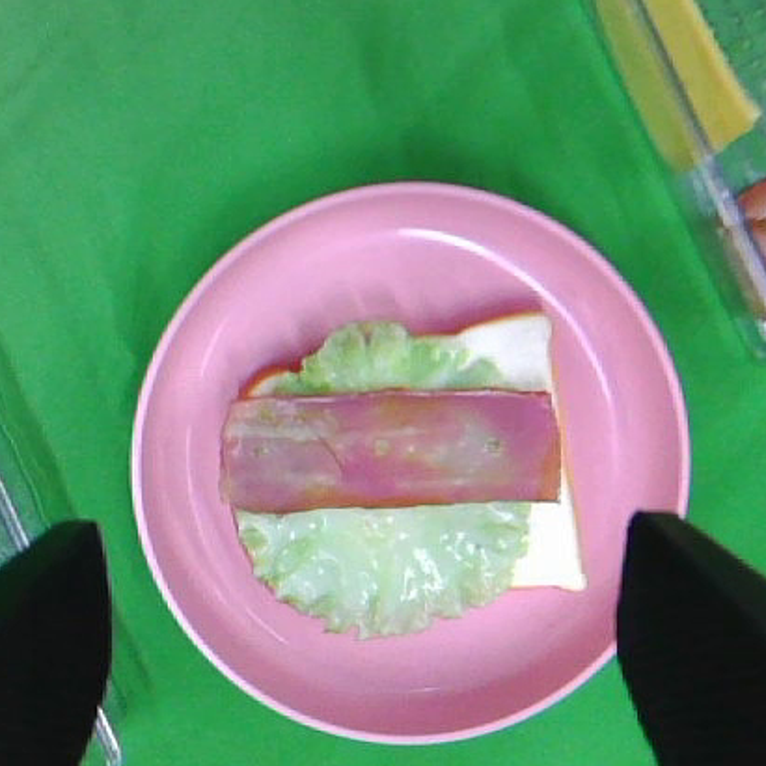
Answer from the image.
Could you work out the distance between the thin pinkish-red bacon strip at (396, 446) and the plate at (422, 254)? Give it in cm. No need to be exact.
8 centimeters
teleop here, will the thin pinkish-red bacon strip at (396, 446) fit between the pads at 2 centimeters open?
No
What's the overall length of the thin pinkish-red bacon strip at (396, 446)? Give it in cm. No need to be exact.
13 centimeters
